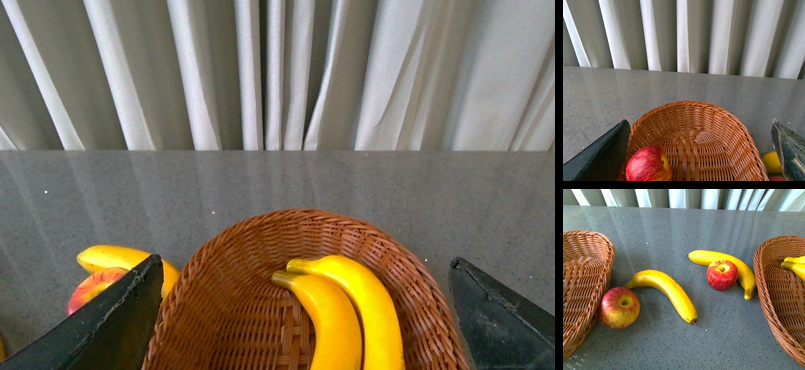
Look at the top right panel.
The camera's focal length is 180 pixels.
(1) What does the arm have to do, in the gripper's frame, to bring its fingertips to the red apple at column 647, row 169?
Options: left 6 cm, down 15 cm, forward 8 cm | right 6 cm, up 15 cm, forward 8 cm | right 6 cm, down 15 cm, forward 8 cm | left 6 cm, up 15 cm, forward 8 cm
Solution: left 6 cm, down 15 cm, forward 8 cm
